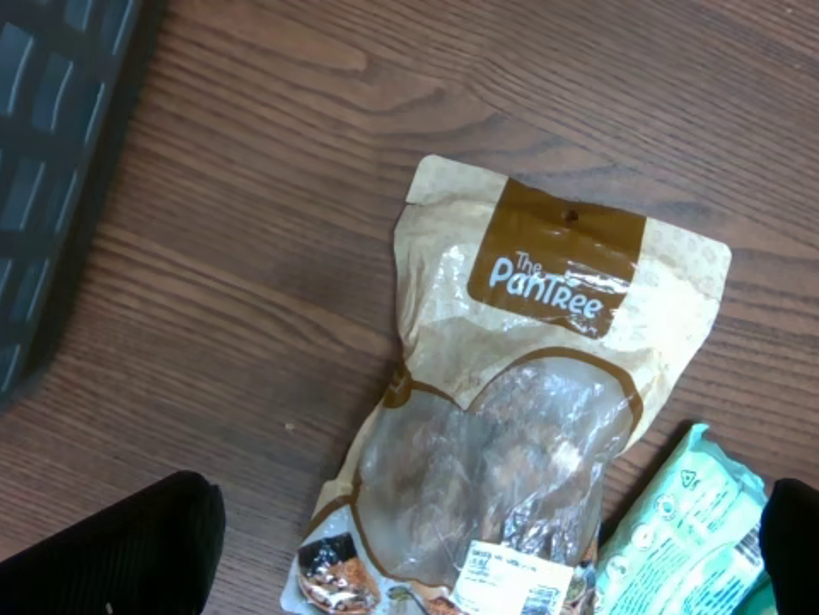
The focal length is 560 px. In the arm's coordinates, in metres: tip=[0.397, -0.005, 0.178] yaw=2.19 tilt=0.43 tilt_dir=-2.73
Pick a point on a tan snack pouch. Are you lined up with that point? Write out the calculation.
Tan snack pouch: at (524, 426)
Going straight down, the gripper lands at: (450, 373)
Offset right in the picture ≈ 0.033 m
Offset up in the picture ≈ -0.024 m
Picture right, in the arm's axes = (cos(yaw), sin(yaw)) = (cos(2.19), sin(2.19)) = (-0.580, 0.814)
Picture up, in the arm's axes = (-sin(yaw), cos(yaw)) = (-0.814, -0.580)
Move = offset right × picture right + offset up × picture up = 0.033 × (-0.580, 0.814) + (-0.024) × (-0.814, -0.580) = (0.000, 0.041) m
Target = tip + move = (0.397, -0.005) + (0.000, 0.041) = (0.397, 0.036) m
Length of the move = √(0.000² + 0.041²) = 0.041 m
Lined up (within 0.02 m)? 0.041 ≥ 0.02, so no
